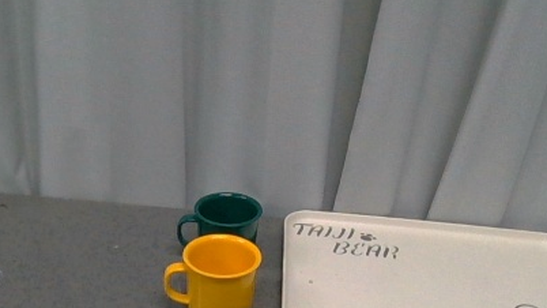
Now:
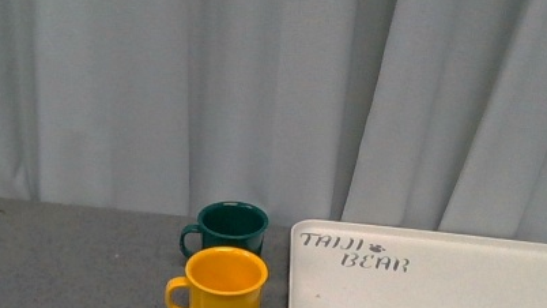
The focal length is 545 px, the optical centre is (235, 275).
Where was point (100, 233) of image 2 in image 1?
[99, 225]
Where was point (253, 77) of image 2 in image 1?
[246, 72]
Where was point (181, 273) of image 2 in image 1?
[179, 259]
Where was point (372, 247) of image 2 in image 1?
[363, 236]
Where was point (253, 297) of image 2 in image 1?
[248, 282]
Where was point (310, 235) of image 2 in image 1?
[303, 225]
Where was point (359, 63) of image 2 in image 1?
[348, 58]
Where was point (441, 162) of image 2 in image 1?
[428, 153]
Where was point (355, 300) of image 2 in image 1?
[347, 285]
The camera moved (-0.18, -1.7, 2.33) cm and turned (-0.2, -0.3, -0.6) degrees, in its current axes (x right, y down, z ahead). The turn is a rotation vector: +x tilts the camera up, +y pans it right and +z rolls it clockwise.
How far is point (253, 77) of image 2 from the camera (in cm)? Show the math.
Same point in image 1: (246, 72)
Lens distortion: small
Without the rotation = (246, 72) rotated by (0.2, 0.3, 0.6) degrees = (251, 70)
Disparity in y = 70 - 77 = -7 px, too small to triangulate
Depth ≈ 63.0 cm
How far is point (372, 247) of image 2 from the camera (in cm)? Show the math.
Same point in image 1: (363, 236)
Lens distortion: small
Without the rotation = (363, 236) rotated by (0.2, 0.3, 0.6) degrees = (366, 235)
Disparity in y = 235 - 247 = -12 px
Pixels from centre = 235 - 275 = -40 px
Depth = (focal length * move down - pixels from centre * move ahead) / disparity = (545 * (-1.7) - (-40) * 2.33) / (-12) = (-926.5 - (-93.2)) / (-12) = -833.3 / (-12) = 69.4 cm
